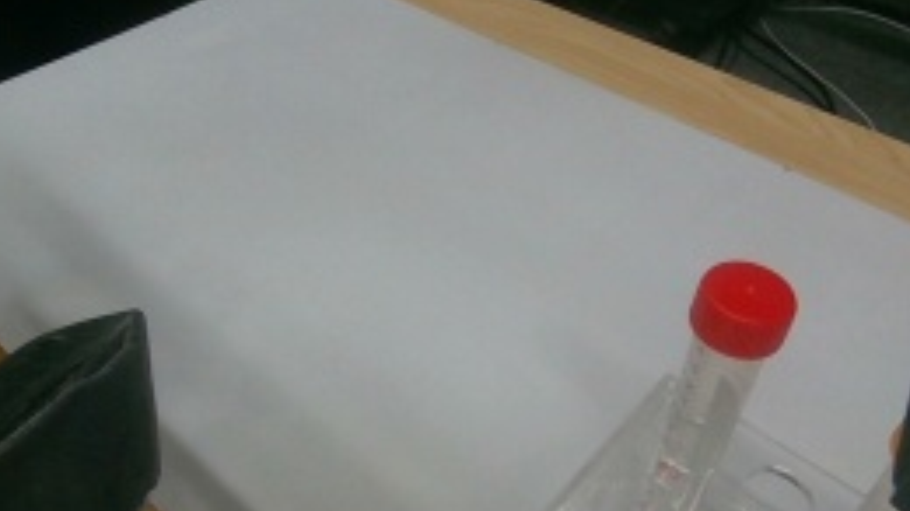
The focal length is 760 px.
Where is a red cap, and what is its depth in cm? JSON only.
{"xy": [743, 306], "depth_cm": 16.1}
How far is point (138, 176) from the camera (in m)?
0.405
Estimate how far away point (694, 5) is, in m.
1.571
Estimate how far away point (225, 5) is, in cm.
54.0
